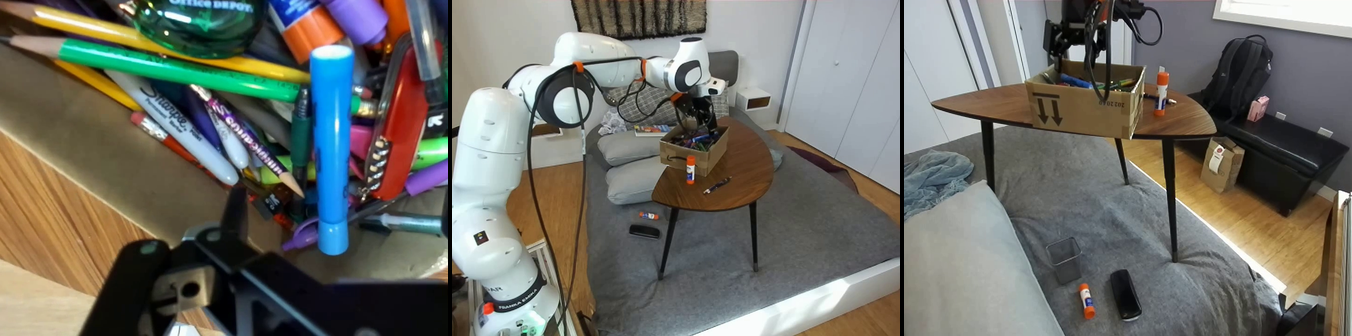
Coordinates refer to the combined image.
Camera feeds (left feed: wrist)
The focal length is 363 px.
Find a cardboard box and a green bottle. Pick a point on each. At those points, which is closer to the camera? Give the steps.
Cardboard box: at (107, 143), depth ~ 16.0 cm
Green bottle: at (201, 17), depth ~ 13.8 cm
Compare the depths: 13.8 < 16.0
Closer: green bottle
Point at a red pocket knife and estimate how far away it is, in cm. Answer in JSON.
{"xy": [402, 128], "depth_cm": 17.5}
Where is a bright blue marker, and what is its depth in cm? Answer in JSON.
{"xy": [332, 143], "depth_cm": 16.7}
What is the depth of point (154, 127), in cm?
18.2
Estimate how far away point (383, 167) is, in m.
0.19
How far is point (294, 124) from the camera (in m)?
0.17
